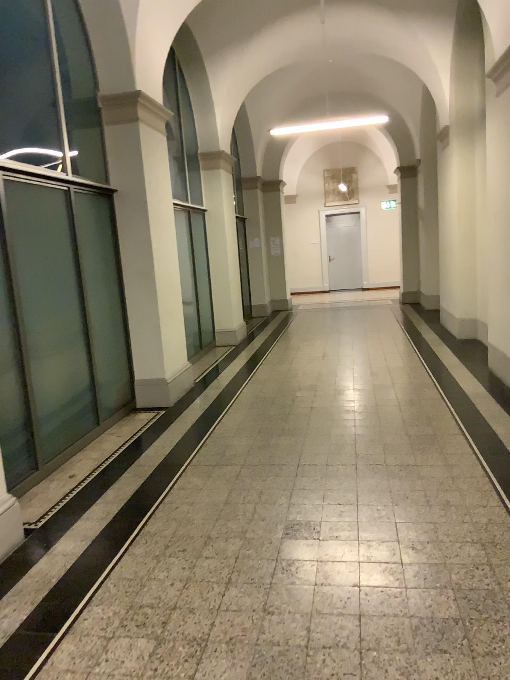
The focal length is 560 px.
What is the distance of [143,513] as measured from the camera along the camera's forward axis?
3375 millimetres

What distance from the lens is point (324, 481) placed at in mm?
3652

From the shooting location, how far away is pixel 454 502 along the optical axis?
3197 mm

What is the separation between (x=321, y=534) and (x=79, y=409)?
254 centimetres

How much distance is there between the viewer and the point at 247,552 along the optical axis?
286 cm

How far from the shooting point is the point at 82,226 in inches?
189

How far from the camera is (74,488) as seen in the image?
381 cm

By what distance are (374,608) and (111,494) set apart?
6.44 feet

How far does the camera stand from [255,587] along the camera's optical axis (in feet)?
8.43

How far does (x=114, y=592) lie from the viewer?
2.60m

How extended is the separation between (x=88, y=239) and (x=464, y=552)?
380 cm

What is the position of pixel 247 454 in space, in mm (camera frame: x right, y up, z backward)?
(-51, -917, -4254)

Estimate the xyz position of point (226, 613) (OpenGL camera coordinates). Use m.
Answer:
(-0.12, -1.19, -2.40)

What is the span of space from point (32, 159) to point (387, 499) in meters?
3.32

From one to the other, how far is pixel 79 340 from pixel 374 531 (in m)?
2.92

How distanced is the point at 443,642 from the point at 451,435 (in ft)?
7.50

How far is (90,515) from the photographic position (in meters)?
3.41

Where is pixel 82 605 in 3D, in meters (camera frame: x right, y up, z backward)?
(-0.76, -1.22, -2.51)
